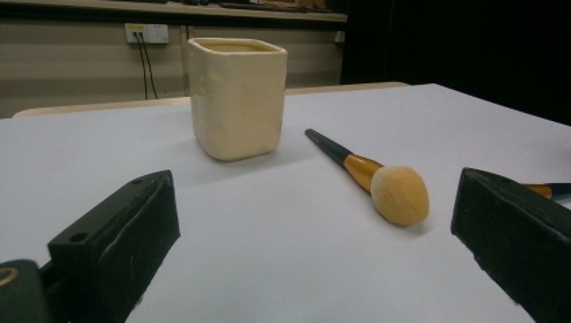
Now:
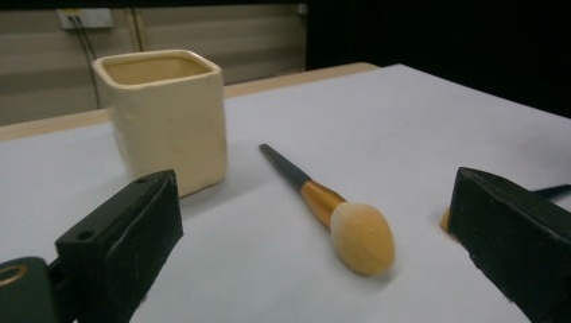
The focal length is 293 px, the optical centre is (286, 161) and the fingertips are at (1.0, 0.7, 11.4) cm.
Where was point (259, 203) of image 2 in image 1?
[306, 170]
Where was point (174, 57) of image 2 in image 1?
[245, 44]
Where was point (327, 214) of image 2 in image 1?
[368, 178]
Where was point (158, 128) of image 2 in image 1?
[235, 91]
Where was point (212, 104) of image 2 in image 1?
[277, 78]
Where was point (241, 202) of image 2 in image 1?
[291, 168]
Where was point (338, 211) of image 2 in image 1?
[379, 172]
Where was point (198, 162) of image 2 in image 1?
[259, 129]
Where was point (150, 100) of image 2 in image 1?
[233, 65]
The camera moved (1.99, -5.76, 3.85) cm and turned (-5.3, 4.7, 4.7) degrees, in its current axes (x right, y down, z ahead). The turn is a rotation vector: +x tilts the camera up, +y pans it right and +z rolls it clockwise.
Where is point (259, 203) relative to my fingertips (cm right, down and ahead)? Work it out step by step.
Match in image 1: (306, 170)
Lens distortion: small
Corrected for the turn = (306, 170) rotated by (5.3, -4.7, -4.7) degrees = (282, 142)
Shift in y = 142 − 203 = -61 px
Pixels from centre = 142 − 161 = -19 px
Depth = (focal length × move down − pixels from centre × move ahead) ÷ shift = (293 × (-5.76) − (-19) × 3.85) ÷ (-61) = (-1687.68 − (-73.15)) ÷ (-61) = -1614.53 ÷ (-61) = 26.5 cm
Right of the camera = (x − centre x) × depth ÷ focal length = (259 − 286) × 26.5 ÷ 293 = -2.4 cm
Down from the camera = (y − centre y) × depth ÷ focal length = (203 − 161) × 26.5 ÷ 293 = 3.8 cm
Offset = (right, down, depth) − fingertips = (-2.4, 3.8, 26.5) − (1.0, 0.7, 11.4) = (-3.4, 3.1, 15.1) cm
Between the fingers? no
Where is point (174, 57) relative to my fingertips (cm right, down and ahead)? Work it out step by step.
Match in image 1: (245, 44)
Lens distortion: small
Corrected for the turn = (245, 44) rotated by (5.3, -4.7, -4.7) degrees = (207, 14)
Shift in y = 14 − 57 = -43 px
Pixels from centre = 14 − 161 = -147 px
Depth = (focal length × move down − pixels from centre × move ahead) ÷ shift = (293 × (-5.76) − (-147) × 3.85) ÷ (-43) = (-1687.68 − (-565.95)) ÷ (-43) = -1121.73 ÷ (-43) = 26.1 cm
Right of the camera ≈ -10.0 cm
Down from the camera ≈ -9.4 cm
Offset = (right, down, depth) − fingertips = (-10.0, -9.4, 26.1) − (1.0, 0.7, 11.4) = (-11.0, -10.1, 14.7) cm
Between the fingers? no
